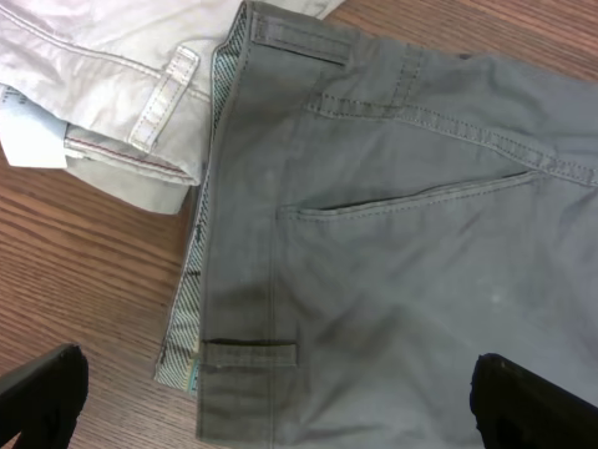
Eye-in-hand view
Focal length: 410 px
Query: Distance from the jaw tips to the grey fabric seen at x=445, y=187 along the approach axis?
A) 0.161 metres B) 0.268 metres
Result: A
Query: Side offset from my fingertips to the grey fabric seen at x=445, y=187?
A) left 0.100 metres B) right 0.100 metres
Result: B
